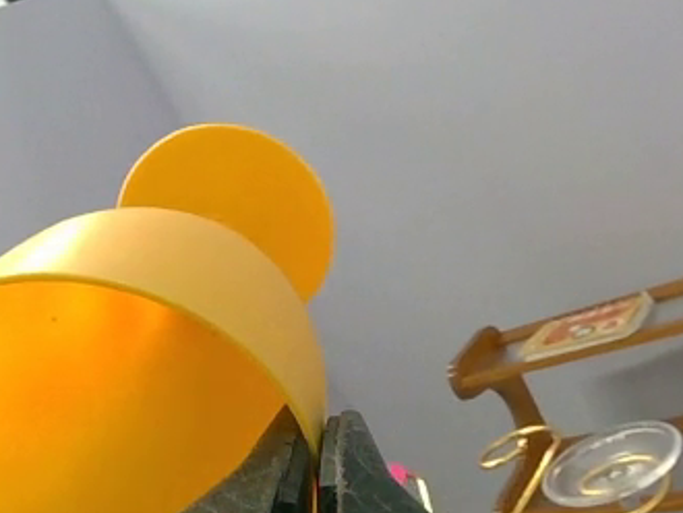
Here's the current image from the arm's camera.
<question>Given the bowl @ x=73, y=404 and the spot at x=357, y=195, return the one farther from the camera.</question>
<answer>spot at x=357, y=195</answer>
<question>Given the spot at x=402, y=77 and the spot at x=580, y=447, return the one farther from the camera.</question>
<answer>spot at x=402, y=77</answer>
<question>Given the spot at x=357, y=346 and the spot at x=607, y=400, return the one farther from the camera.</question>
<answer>spot at x=357, y=346</answer>
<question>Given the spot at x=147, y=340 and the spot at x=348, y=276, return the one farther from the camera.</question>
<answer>spot at x=348, y=276</answer>
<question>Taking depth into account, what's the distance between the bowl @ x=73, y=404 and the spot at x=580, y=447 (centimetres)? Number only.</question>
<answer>31</answer>
